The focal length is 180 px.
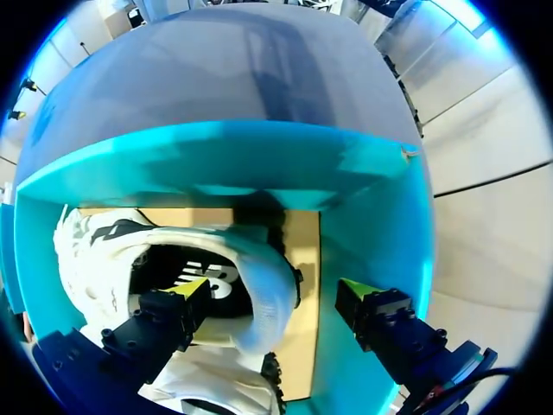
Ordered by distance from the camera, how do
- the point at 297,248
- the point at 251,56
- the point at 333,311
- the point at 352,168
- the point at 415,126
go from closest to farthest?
the point at 352,168, the point at 333,311, the point at 297,248, the point at 251,56, the point at 415,126

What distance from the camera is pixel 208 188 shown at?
0.118 meters

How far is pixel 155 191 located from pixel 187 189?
0.028 metres

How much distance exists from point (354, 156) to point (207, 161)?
0.212ft

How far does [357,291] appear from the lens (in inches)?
3.17

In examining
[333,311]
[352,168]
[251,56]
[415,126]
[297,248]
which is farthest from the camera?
[415,126]

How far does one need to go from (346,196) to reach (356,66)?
32.8cm

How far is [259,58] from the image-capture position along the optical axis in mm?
228

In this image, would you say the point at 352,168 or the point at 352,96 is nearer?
the point at 352,168

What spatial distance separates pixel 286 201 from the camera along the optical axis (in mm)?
159

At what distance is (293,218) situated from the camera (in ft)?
0.633

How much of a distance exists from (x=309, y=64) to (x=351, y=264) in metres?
0.316

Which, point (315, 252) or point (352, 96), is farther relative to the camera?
point (352, 96)

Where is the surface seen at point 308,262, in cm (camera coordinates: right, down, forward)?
(3.6, 5.4, 18.9)

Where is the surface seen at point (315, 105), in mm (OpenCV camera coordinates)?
(58, -151, 223)

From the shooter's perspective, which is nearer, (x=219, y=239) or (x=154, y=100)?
(x=219, y=239)

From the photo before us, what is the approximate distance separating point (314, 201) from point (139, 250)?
137mm

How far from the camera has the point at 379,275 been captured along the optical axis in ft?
0.299

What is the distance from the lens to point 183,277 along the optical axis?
13.4 cm

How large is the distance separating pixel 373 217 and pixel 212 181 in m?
0.100

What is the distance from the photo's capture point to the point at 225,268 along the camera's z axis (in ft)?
0.455

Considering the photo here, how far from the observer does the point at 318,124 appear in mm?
219

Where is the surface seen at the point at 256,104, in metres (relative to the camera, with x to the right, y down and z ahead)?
(-0.025, -0.144, 0.213)
